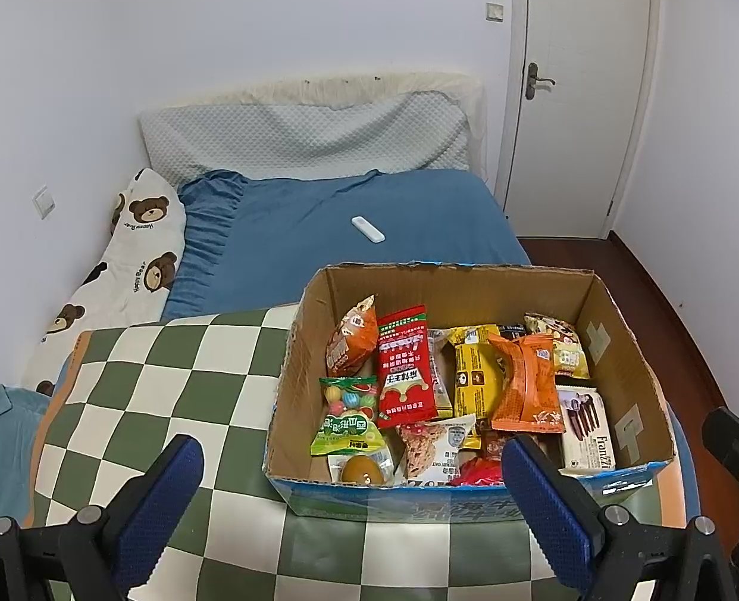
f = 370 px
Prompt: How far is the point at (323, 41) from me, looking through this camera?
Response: 122.6 cm

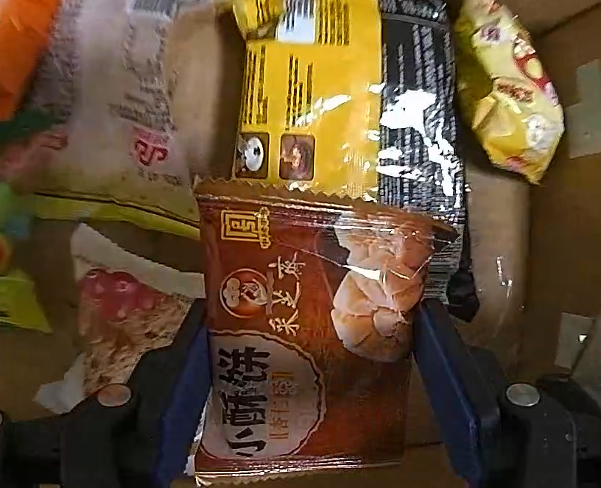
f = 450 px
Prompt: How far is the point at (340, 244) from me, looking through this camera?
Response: 10.6 cm

